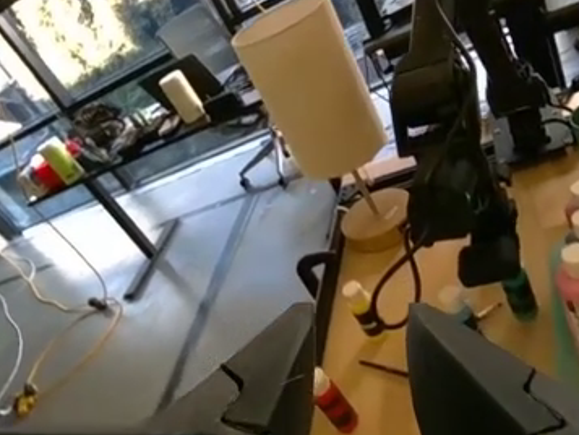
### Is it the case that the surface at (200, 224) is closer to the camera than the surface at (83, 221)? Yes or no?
Yes

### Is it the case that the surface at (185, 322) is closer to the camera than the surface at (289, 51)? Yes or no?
No

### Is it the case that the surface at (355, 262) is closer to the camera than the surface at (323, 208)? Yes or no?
Yes

